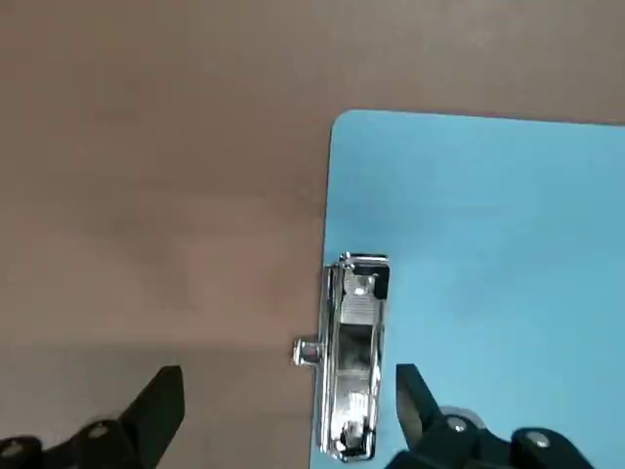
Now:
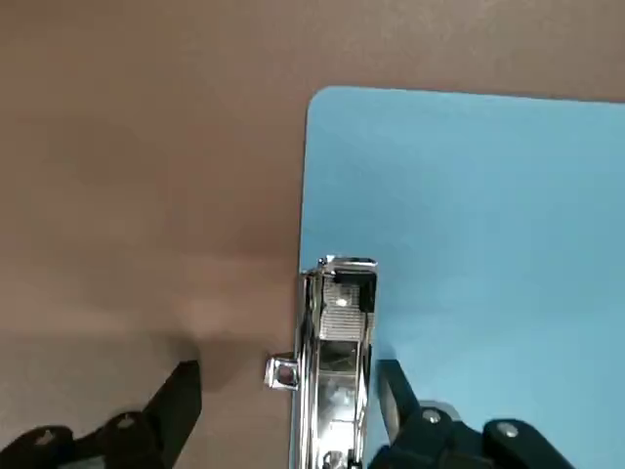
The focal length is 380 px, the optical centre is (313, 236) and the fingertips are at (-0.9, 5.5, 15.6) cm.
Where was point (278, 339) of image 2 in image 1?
[303, 323]
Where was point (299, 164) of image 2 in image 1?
[323, 175]
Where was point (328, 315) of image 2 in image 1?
[347, 302]
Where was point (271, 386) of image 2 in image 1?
[297, 363]
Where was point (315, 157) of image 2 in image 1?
[338, 169]
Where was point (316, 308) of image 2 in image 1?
[338, 295]
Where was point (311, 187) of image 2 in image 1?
[334, 195]
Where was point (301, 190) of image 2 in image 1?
[325, 197]
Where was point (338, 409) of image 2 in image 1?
[355, 384]
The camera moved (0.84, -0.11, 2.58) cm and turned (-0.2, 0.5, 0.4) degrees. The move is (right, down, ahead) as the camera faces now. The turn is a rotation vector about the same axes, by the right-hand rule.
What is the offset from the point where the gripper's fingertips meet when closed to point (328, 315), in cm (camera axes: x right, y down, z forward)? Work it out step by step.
Same point in image 1: (347, 302)
Lens distortion: small
With the camera's turn undone = (347, 302) rotated by (0.2, -0.5, -0.4) degrees = (344, 300)
Parallax in x = 344 − 328 = 16 px
Pixels from centre = 344 − 313 = 31 px
Depth = (focal length × move right − pixels from centre × move ahead) / parallax = (380 × 0.84 − 31 × 2.58) / 16 = (319.2 − 79.98) / 16 = 239.22 / 16 = 15.0 cm
Right of the camera = (x − centre x) × depth / focal length = (328 − 313) × 15.0 / 380 = 0.6 cm
Down from the camera = (y − centre y) × depth / focal length = (315 − 236) × 15.0 / 380 = 3.1 cm
Offset = (right, down, depth) − fingertips = (0.6, 3.1, 15.0) − (-0.9, 5.5, 15.6) = (1.5, -2.4, -0.6) cm
Between the fingers? no
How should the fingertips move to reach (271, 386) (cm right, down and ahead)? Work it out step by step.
Same point in image 1: (297, 363)
Lens distortion: small
With the camera's turn undone = (297, 363) rotated by (0.2, -0.5, -0.4) degrees = (295, 362)
Parallax in x = 295 − 271 = 24 px
Pixels from centre = 295 − 313 = -18 px
Depth = (focal length × move right − pixels from centre × move ahead) / parallax = (380 × 0.84 − (-18) × 2.58) / 24 = (319.2 − (-46.44)) / 24 = 365.64 / 24 = 15.2 cm
Right of the camera = (x − centre x) × depth / focal length = (271 − 313) × 15.2 / 380 = -1.7 cm
Down from the camera = (y − centre y) × depth / focal length = (386 − 236) × 15.2 / 380 = 6.0 cm
Offset = (right, down, depth) − fingertips = (-1.7, 6.0, 15.2) − (-0.9, 5.5, 15.6) = (-0.8, 0.5, -0.4) cm
Between the fingers? yes
